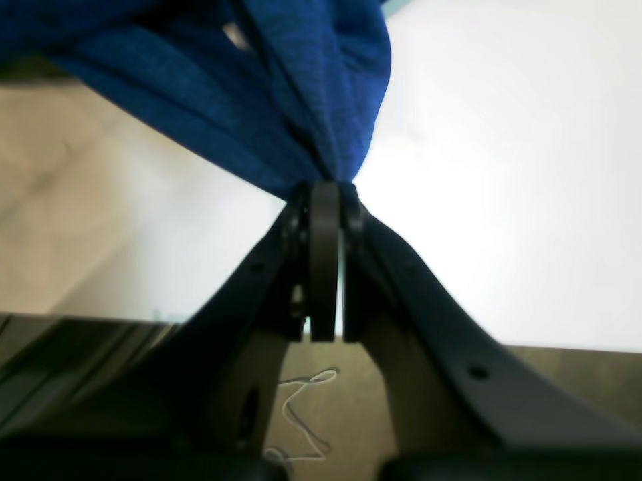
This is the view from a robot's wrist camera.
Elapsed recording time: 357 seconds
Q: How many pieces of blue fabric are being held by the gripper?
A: One
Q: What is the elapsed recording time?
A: 357 seconds
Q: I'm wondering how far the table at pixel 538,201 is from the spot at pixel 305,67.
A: 5.9 inches.
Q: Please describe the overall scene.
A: A black gripper is holding a piece of fabric above a pale, flat surface. Below the edge of that surface, a brownish area is visible with a thin, light-coloured cord or string lying on it.
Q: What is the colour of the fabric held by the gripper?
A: Dark blue
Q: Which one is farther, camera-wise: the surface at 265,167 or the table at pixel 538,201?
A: The table at pixel 538,201.
